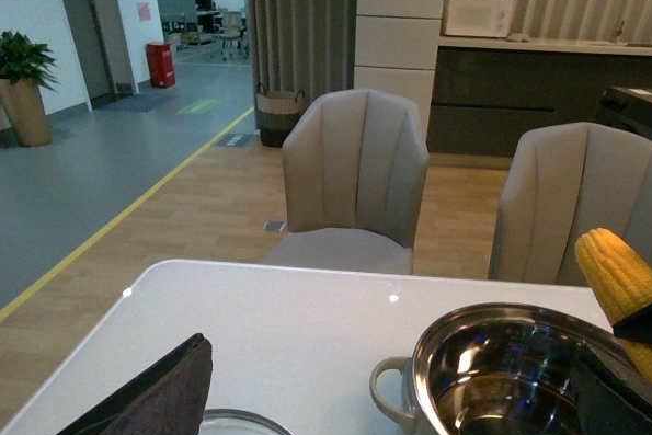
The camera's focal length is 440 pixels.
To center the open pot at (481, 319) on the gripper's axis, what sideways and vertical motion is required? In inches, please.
The gripper should go 5.2 in right and 8.6 in down.
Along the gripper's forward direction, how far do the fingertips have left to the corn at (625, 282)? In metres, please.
Approx. 0.193 m.
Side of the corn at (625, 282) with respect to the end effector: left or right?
Hmm, right.
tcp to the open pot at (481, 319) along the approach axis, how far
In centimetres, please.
Estimated 29.8 cm.
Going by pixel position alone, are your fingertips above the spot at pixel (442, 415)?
Yes.
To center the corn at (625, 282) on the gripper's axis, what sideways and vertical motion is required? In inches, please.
The alignment correction needed for the corn at (625, 282) in the gripper's frame is 7.7 in right and 4.1 in down.
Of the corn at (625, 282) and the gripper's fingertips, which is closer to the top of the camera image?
The corn at (625, 282) is closer to the top edge than the gripper's fingertips.
